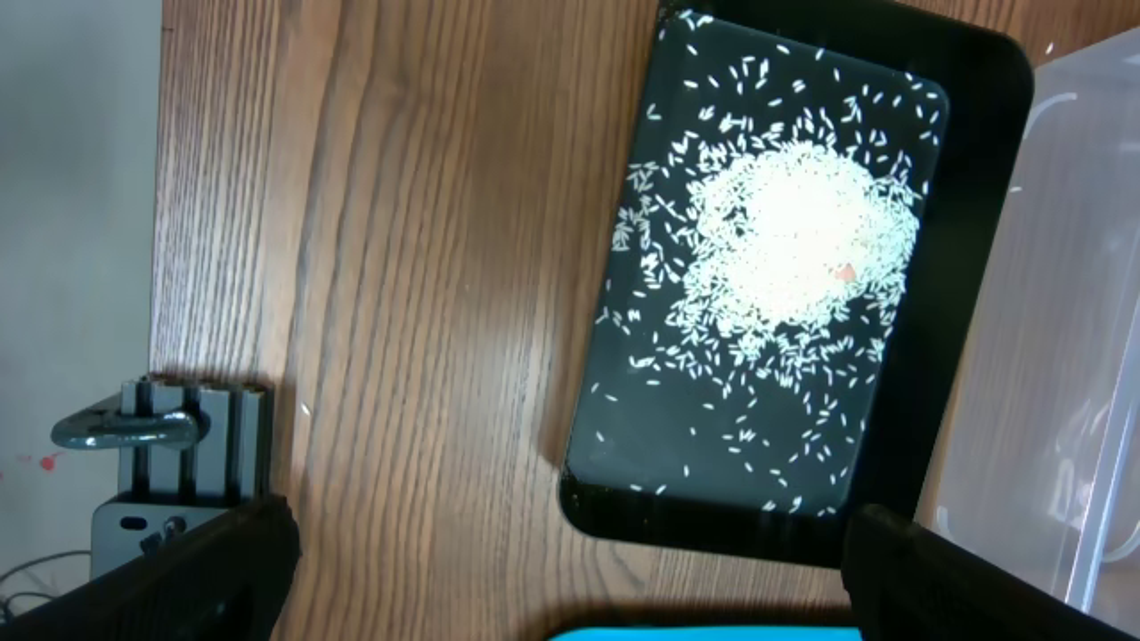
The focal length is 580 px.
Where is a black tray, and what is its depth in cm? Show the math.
Pixel: (659, 488)
Opposite edges: (615, 241), (968, 317)
Size in pixels = sqrt((968 - 615)^2 + (317 - 241)^2) = 361 px
Real size ≈ 18.3 cm
Depth = focal length * real size / size in pixels = 580 * 18.3 / 361 = 29.4 cm
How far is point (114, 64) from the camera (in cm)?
68.4
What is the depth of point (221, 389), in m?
0.266
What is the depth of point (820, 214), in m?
0.306
